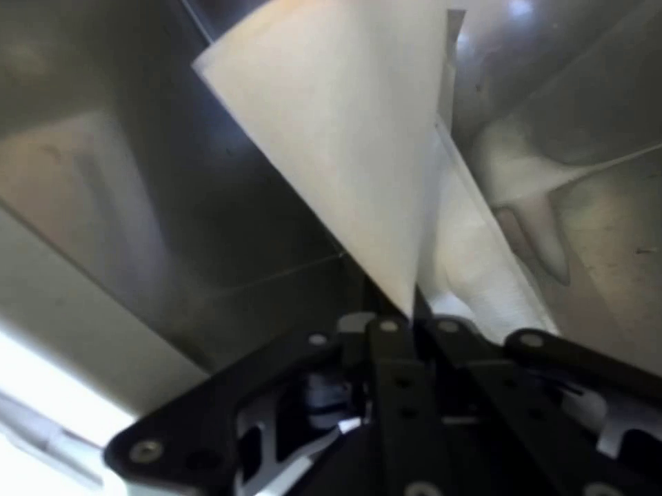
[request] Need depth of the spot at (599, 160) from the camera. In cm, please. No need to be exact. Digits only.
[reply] 27
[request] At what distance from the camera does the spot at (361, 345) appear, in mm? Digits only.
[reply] 128
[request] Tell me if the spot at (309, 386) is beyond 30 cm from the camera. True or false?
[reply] False.
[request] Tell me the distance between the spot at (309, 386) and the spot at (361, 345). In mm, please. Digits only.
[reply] 18
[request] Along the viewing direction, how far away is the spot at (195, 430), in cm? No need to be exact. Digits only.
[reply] 9
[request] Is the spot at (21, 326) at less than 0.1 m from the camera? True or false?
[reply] True.
